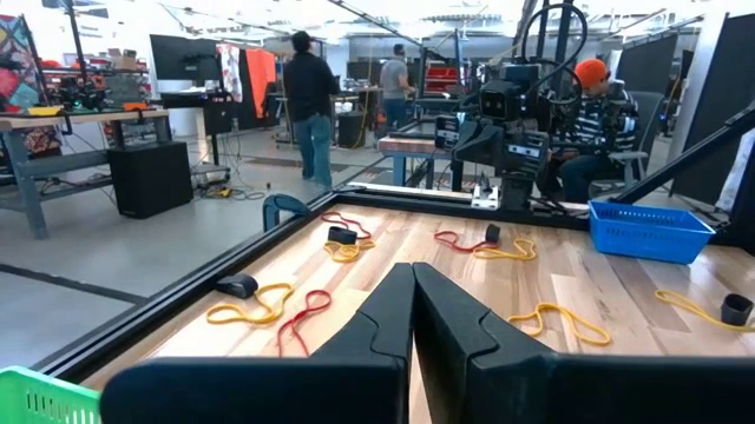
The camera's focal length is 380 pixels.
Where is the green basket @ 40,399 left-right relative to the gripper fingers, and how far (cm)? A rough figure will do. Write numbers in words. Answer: Left: twenty-three centimetres
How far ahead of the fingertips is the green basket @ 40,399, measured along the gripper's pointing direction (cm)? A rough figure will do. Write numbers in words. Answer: Ten centimetres
